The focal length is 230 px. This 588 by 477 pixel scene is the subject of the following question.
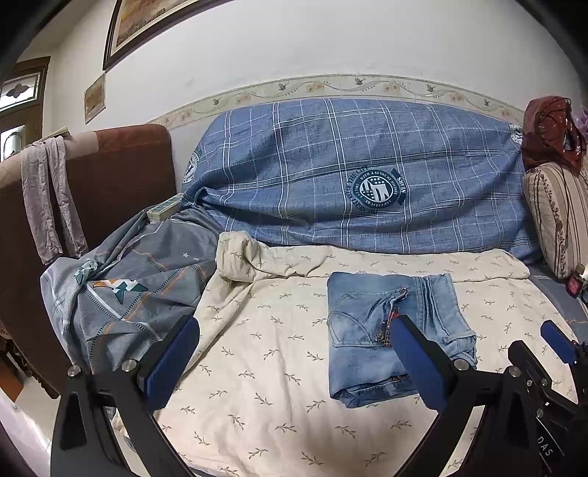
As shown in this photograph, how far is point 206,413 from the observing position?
22.3cm

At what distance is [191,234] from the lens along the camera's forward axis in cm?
54.0

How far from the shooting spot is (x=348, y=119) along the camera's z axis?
0.519 meters

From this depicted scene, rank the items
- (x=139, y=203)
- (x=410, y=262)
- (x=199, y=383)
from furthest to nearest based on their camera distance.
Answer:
(x=139, y=203) → (x=410, y=262) → (x=199, y=383)

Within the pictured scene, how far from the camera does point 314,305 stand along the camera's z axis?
0.407 m

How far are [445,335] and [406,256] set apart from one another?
29.2 centimetres

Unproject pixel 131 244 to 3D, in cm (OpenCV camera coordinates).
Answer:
(-36.8, -1.8, 41.9)

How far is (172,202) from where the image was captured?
2.012 feet

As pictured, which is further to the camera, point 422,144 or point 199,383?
point 422,144

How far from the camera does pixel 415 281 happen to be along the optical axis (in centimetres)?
32.5

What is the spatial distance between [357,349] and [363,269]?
0.261 meters

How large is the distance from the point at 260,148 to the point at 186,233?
29.6cm

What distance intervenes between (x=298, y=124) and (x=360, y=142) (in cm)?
17.2

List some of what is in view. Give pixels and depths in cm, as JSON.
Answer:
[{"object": "grey patterned blanket", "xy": [121, 294], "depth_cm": 29.8}, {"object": "brown armrest", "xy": [110, 176], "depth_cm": 56.8}, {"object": "blue plaid cover", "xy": [349, 176], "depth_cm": 54.4}, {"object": "cream leaf-print sheet", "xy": [265, 367], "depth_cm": 29.0}]

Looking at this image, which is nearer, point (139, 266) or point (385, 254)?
point (139, 266)

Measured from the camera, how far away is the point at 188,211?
59.3cm

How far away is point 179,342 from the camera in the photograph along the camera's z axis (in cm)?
8.5

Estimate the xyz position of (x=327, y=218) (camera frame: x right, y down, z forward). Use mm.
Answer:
(86, -82, 545)
